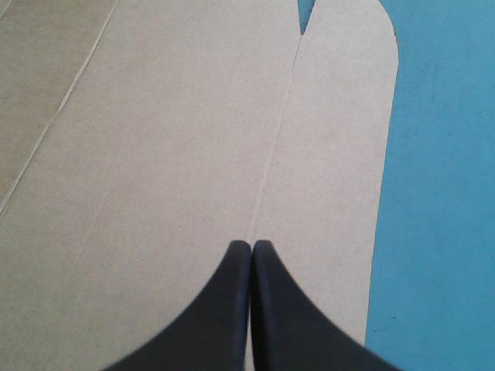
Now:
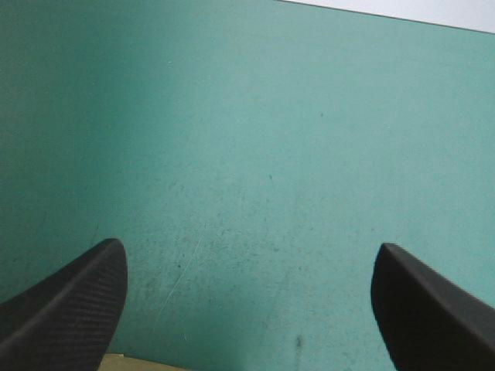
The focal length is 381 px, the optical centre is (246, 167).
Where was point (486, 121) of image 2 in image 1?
out of view
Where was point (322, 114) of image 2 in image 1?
out of view
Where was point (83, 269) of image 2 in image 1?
on the gripper
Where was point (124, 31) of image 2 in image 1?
out of view
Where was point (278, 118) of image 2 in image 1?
out of view
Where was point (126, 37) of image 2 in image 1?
out of view
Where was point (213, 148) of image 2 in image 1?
out of view
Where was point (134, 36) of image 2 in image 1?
out of view
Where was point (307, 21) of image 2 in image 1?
out of view
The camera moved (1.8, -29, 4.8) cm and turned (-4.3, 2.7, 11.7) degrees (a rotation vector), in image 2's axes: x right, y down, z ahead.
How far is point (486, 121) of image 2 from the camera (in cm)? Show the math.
Match in image 1: out of view, so can't triangulate
Depth by eye ≈ 41.0 cm
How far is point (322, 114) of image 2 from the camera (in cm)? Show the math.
Match in image 1: out of view, so can't triangulate
Depth by eye ≈ 39.7 cm
